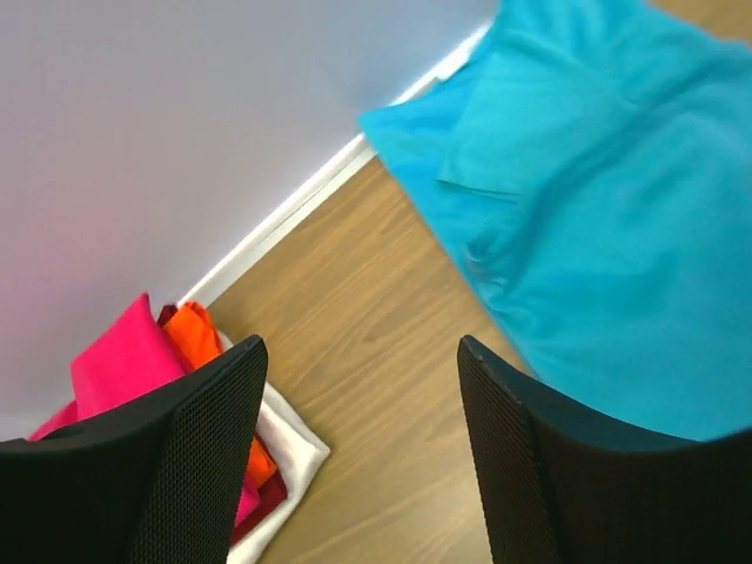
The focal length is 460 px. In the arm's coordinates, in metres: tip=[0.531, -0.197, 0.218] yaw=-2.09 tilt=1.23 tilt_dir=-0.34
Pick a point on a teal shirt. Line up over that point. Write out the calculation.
Teal shirt: at (588, 212)
Going straight down, the gripper lands at: (500, 392)
Gap right in the picture ≈ 0.072 m
Gap up in the picture ≈ 0.112 m
Picture right, in the arm's axes = (cos(yaw), sin(yaw)) = (cos(-2.09), sin(-2.09)) = (-0.496, -0.868)
Picture up, in the arm's axes = (-sin(yaw), cos(yaw)) = (0.868, -0.496)
Move = gap right * picture right + gap up * picture up = 0.072 * (-0.496, -0.868) + 0.112 * (0.868, -0.496) = (0.062, -0.118) m
New position = tip + move = (0.531, -0.197) + (0.062, -0.118) = (0.593, -0.315) m
Distance to move = sqrt(0.062^2 + (-0.118)^2) = 0.133 m
Lined up already (within 0.02 m)? 0.133 >= 0.02, so no
